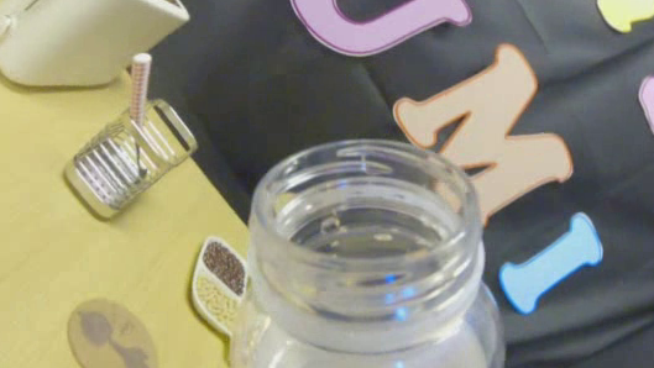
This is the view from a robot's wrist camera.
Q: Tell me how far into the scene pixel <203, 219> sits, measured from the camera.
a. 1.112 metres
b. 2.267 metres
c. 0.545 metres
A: c.
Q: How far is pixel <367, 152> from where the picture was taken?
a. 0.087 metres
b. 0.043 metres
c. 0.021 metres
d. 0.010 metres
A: a.
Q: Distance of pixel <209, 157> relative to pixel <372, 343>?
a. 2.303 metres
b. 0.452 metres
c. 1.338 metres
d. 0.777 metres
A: d.
